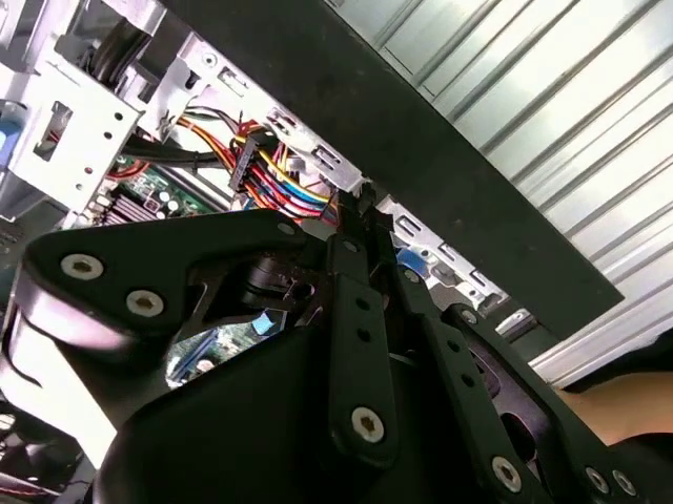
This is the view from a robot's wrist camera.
true distance the point at <127, 166> to the point at <343, 99> - 24.5 centimetres.
farther item, the point at <582, 350> vs the point at <344, 294> - The point at <582, 350>.
estimated 3D distance, the point at <582, 350> to the point at <344, 294> - 45.6 centimetres.
